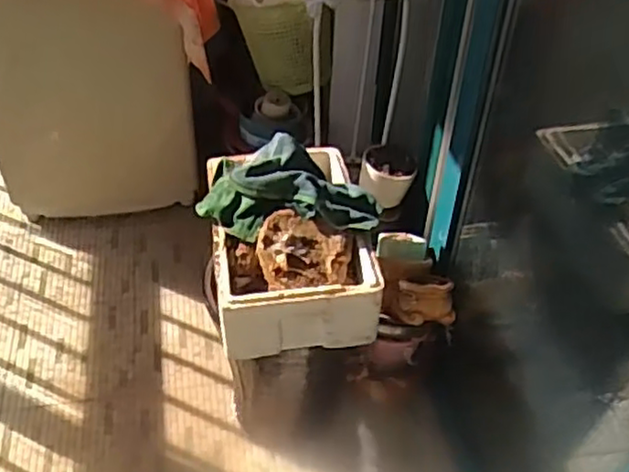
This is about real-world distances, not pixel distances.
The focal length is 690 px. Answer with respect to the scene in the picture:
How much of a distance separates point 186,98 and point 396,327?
83.0cm

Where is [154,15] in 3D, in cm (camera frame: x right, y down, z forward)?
(-38.0, -52.6, 162.0)

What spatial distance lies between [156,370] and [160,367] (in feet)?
0.046

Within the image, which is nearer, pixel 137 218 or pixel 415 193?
pixel 415 193

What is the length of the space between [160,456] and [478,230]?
83.0 centimetres

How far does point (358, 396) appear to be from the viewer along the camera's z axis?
151.5 centimetres

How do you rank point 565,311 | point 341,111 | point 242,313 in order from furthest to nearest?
1. point 341,111
2. point 565,311
3. point 242,313

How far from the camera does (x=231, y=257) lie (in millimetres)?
1176

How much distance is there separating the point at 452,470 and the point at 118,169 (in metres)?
1.174

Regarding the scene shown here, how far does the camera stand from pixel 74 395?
152.8 cm

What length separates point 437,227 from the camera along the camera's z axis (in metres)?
1.441

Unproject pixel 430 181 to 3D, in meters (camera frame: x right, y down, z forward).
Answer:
(0.249, -0.117, 1.490)

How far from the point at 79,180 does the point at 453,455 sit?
4.028 feet

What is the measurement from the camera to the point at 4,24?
5.276 feet

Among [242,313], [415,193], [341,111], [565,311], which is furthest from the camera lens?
[341,111]

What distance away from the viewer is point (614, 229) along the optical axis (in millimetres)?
1218

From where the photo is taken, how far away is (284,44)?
164.6 cm

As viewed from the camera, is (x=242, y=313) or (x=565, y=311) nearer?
(x=242, y=313)

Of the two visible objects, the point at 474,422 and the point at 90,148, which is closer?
the point at 474,422

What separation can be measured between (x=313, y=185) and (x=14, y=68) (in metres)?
0.977

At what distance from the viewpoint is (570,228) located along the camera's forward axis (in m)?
1.336

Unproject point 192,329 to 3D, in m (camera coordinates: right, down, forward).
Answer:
(-0.311, 0.239, 1.733)

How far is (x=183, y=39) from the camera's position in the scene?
1.664m
